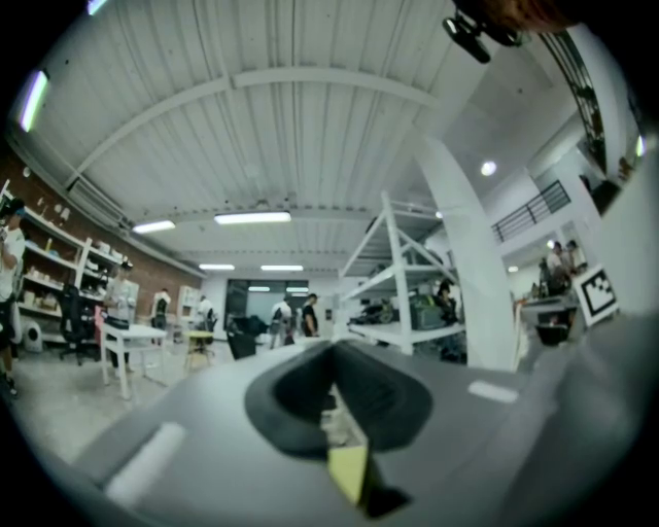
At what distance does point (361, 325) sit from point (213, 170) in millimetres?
2808

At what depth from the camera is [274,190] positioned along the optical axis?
2.10 metres

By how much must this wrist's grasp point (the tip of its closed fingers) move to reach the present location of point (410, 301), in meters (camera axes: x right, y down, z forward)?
(0.557, 0.216, 0.909)

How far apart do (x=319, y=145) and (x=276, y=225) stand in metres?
1.92

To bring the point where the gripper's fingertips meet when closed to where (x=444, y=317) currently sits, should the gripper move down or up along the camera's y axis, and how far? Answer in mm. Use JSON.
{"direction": "down", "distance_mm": 331}

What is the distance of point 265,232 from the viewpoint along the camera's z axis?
10.546 feet

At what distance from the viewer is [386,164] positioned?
1693 millimetres

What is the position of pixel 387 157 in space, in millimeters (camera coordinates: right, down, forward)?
(686, -1291, 1605)

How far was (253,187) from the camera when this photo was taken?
199.8 cm

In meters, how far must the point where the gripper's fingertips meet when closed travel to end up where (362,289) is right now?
1.43

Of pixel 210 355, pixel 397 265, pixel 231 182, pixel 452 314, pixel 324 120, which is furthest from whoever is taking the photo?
pixel 210 355

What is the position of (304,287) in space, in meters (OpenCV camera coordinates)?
(-0.897, 0.800, 5.026)

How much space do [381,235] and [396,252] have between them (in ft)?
1.71

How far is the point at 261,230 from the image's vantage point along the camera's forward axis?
10.297 ft

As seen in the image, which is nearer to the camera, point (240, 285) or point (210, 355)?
point (210, 355)

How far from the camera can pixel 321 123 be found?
122.1 centimetres

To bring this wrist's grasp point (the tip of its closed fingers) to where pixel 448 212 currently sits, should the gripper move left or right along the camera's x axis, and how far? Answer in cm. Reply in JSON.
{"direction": "right", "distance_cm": 83.2}

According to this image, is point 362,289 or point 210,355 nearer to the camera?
point 362,289

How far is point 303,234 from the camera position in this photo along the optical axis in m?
3.40

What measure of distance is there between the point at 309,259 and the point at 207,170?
3246 mm

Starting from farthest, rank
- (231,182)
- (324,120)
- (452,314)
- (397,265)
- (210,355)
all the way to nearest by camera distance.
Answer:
(210,355), (231,182), (324,120), (452,314), (397,265)

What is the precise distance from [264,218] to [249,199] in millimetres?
504

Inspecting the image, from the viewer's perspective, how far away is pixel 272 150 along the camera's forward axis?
1482 millimetres

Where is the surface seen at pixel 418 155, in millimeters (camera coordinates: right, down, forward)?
(825, -1023, 1171)

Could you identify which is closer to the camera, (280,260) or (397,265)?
(397,265)

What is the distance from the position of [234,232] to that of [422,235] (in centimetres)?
359.4

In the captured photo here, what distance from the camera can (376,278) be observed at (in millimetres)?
1170
